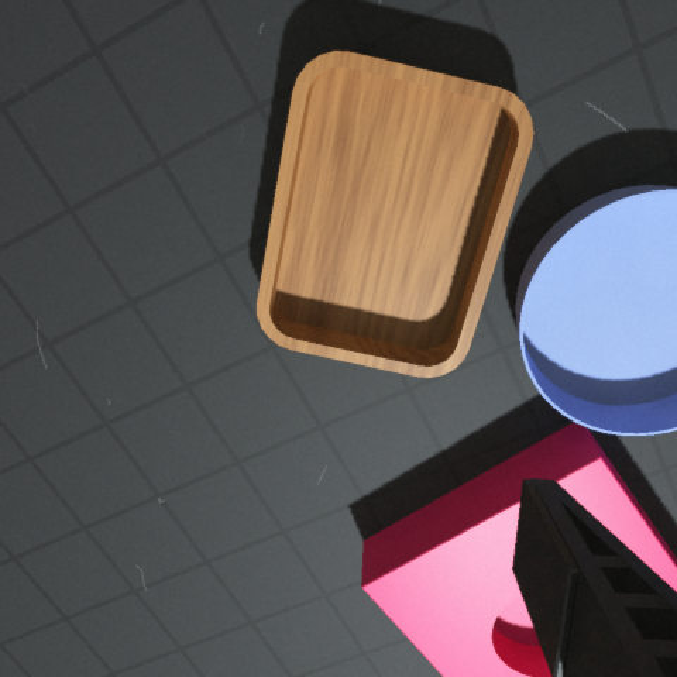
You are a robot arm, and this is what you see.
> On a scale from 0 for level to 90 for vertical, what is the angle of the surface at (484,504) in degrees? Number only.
90
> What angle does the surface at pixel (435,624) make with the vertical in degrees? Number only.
90
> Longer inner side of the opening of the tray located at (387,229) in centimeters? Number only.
9
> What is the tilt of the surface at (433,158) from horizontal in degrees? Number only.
0
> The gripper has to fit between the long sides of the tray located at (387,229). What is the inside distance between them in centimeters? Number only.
7
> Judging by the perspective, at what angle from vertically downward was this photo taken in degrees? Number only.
23
